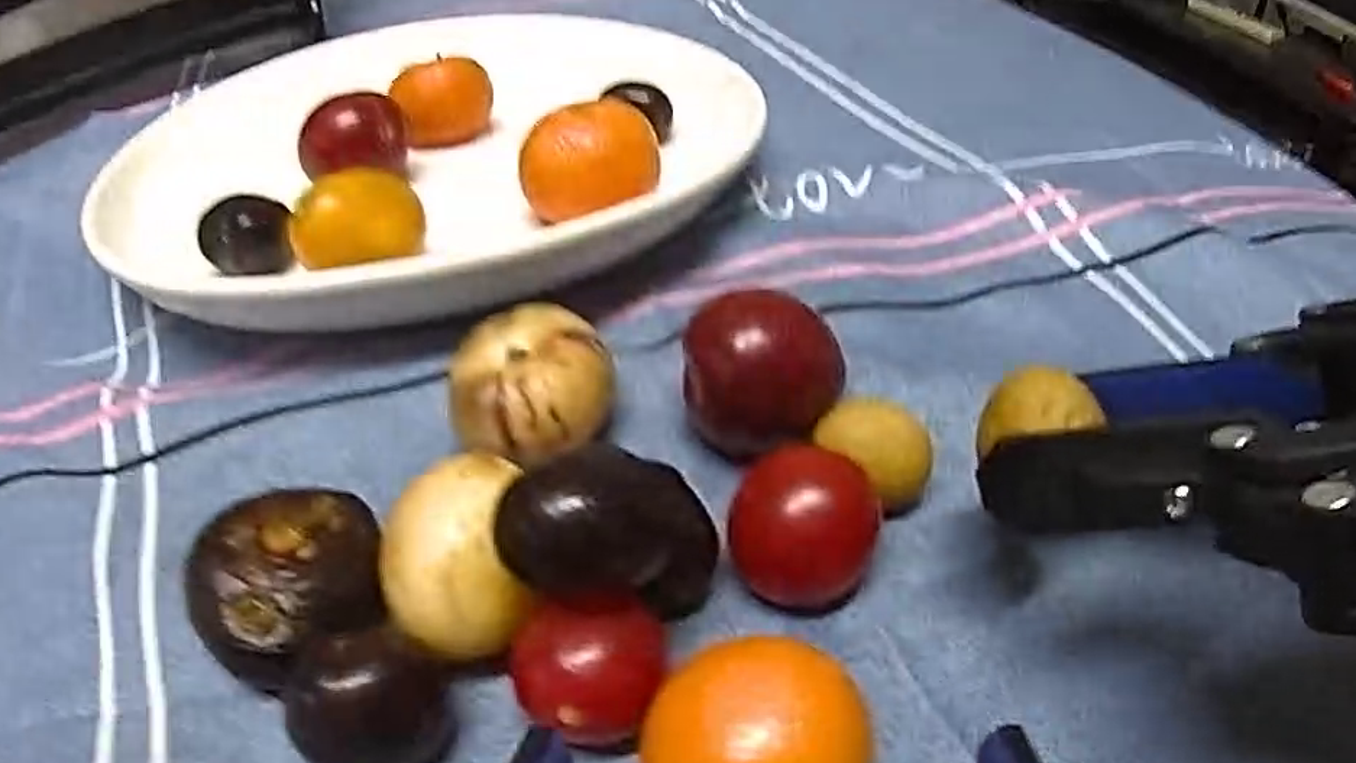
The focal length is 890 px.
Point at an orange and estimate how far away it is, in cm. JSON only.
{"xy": [759, 747], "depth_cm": 12.5}
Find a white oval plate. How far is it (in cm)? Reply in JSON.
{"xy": [229, 139], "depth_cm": 30.0}
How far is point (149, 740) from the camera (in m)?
0.14
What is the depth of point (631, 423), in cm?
21.7
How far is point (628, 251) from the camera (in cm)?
24.2
